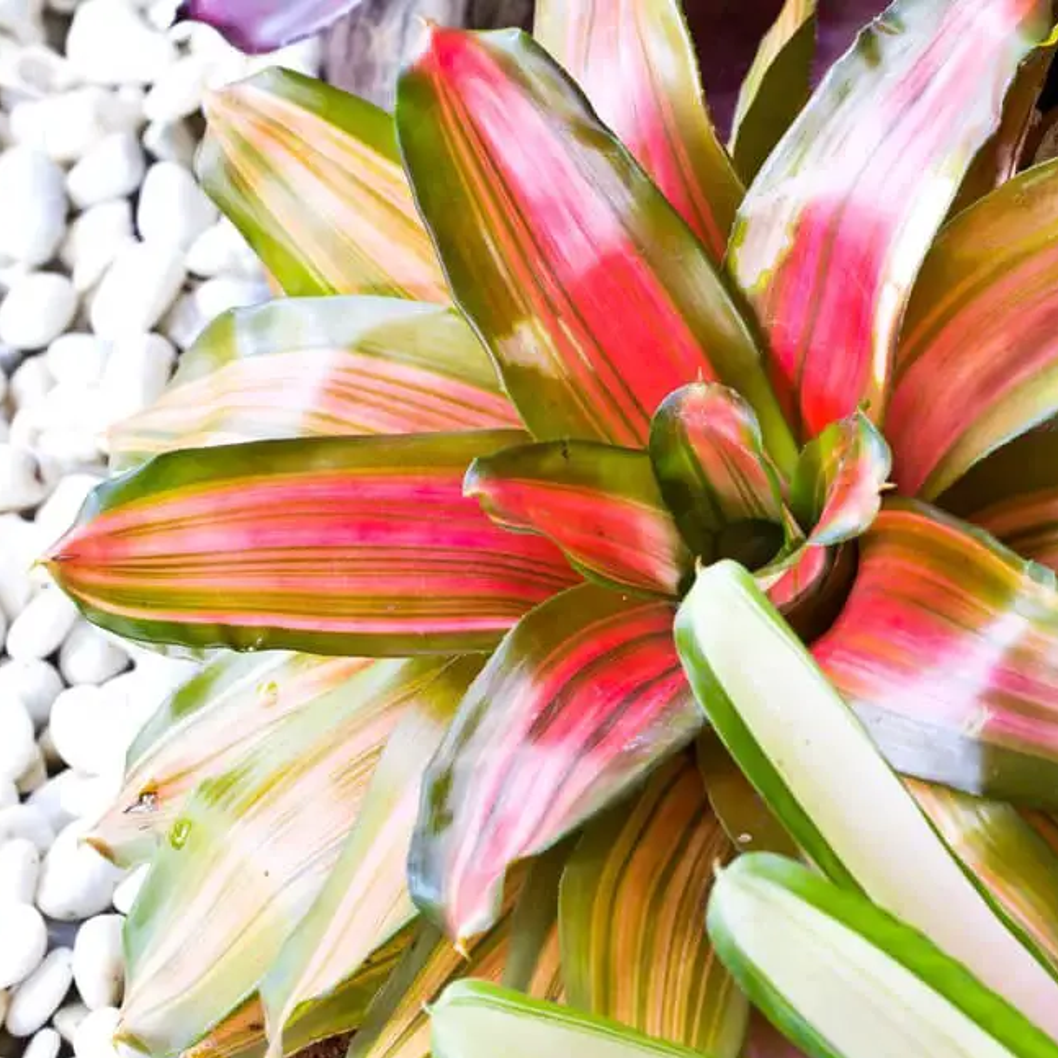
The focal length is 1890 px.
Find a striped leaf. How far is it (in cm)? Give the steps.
Pixel: (306, 550)
Edges: (56, 550), (556, 550)
Span in pixels = 556 - 56 = 500 px
Physical span ~ 12.5 cm
Distance from the camera = focal length * physical span / span in pixels = 1890 * 12.5 / 500 = 47.2 cm
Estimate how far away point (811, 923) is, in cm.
37.2
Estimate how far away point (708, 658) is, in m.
0.39
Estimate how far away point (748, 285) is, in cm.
47.7
